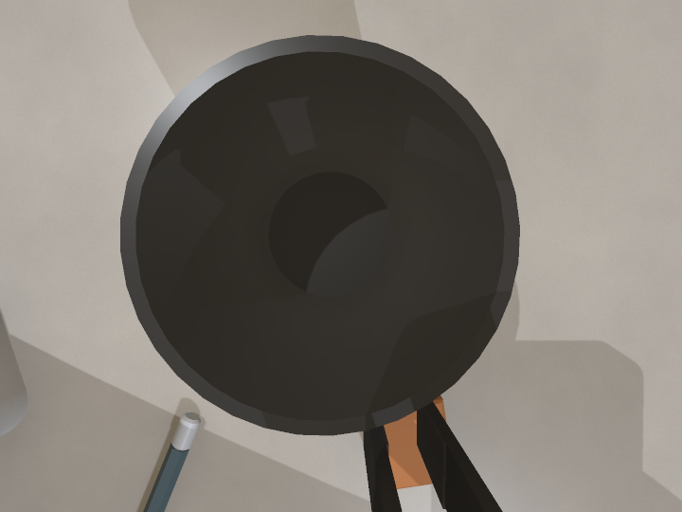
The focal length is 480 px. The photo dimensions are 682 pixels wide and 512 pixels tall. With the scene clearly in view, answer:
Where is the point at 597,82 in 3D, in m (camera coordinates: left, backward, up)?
(-0.098, -0.184, 0.066)

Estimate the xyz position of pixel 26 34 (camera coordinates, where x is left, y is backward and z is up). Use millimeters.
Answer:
(120, -183, 84)

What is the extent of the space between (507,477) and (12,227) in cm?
21.8

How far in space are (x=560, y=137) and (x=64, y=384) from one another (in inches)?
8.52

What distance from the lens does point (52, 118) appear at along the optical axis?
7.29 inches

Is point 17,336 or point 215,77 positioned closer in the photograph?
point 215,77

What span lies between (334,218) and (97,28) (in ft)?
0.379

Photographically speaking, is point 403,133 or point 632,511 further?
point 632,511

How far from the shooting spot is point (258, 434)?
0.629ft

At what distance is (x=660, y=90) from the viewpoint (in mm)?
184

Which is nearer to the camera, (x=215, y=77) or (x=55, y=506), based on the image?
(x=215, y=77)

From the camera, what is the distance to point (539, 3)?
0.598ft

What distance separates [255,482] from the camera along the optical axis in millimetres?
193

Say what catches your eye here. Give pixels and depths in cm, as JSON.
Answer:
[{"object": "cup", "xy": [319, 235], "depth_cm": 18.3}]

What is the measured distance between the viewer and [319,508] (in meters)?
0.193

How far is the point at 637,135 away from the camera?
0.185 m

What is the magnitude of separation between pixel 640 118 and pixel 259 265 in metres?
0.155

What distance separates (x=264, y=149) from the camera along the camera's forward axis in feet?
0.439
